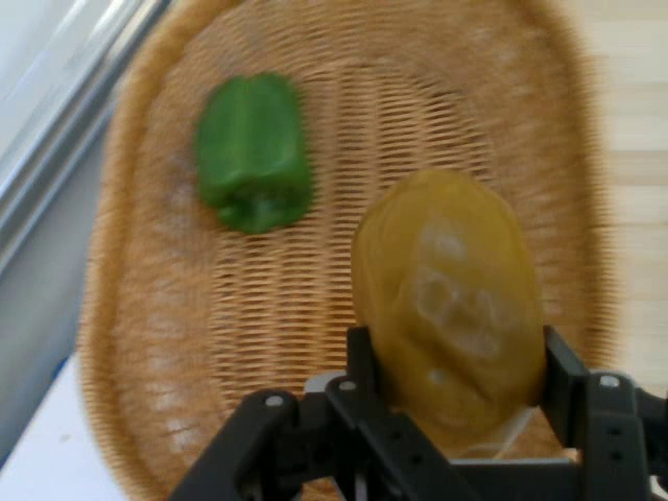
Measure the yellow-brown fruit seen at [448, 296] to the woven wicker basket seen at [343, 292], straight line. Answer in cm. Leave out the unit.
21.9
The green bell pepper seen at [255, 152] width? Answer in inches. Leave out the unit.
2.4
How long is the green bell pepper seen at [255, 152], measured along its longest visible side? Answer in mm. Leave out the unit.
91
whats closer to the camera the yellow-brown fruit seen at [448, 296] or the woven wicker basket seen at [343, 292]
yellow-brown fruit
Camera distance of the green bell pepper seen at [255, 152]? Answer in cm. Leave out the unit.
33.6
